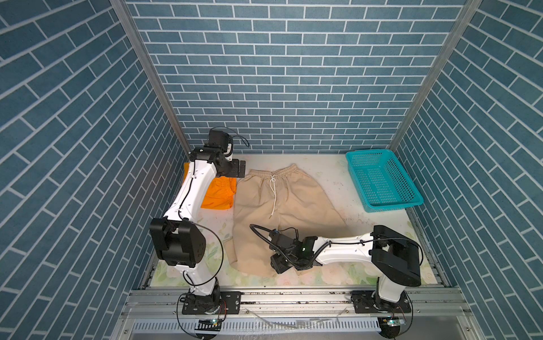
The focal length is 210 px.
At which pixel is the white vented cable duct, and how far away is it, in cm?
(245, 326), 71.0 cm
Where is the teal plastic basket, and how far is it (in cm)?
(381, 185), 110.7 cm
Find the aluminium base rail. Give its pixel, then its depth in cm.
(448, 302), 76.6 cm
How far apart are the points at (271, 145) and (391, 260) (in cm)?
92.1
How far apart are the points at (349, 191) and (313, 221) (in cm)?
28.7
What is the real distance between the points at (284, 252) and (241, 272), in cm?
28.1
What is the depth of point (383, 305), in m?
0.646
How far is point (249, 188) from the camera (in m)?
1.067
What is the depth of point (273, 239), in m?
0.701
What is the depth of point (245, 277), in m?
0.813
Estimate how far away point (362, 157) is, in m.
1.147
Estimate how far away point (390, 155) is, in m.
1.123
